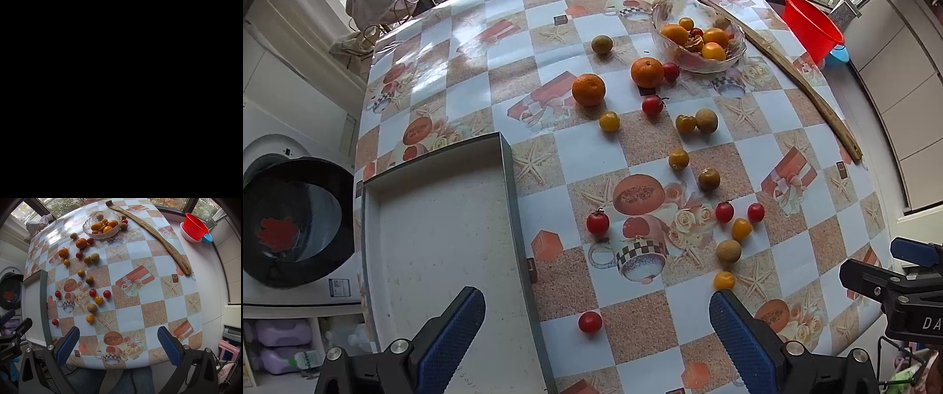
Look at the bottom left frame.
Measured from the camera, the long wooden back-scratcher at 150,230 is 221mm away.
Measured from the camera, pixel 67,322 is 253mm away.
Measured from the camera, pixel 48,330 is 253mm away.
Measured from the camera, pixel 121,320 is 233mm away.
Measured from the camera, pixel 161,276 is 224mm away.
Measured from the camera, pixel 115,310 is 237mm away.
